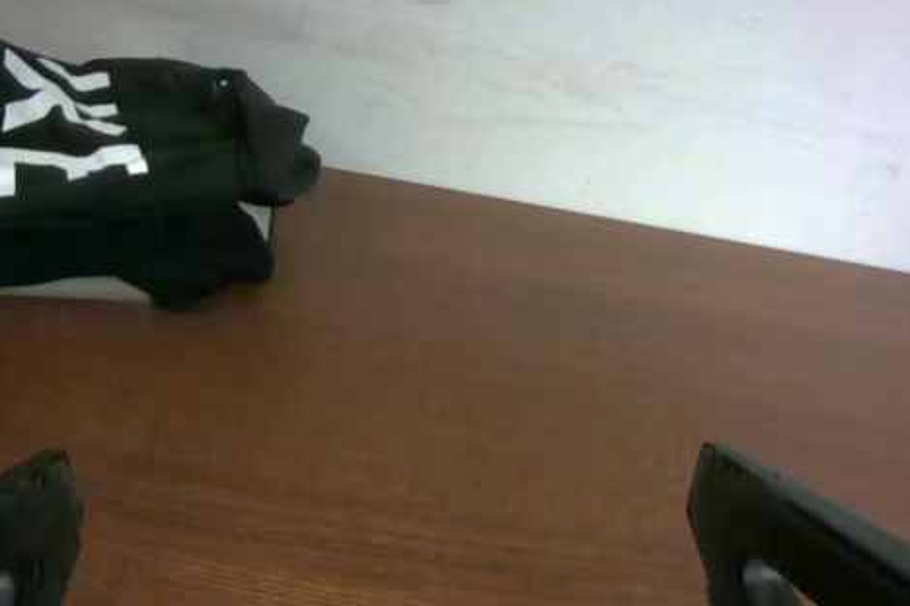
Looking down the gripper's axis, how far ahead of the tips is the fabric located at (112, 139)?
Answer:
About 32.1 centimeters.
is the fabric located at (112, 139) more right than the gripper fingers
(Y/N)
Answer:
N.
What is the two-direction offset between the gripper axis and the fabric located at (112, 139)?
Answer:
Left by 17.6 centimeters / down by 3.7 centimeters.
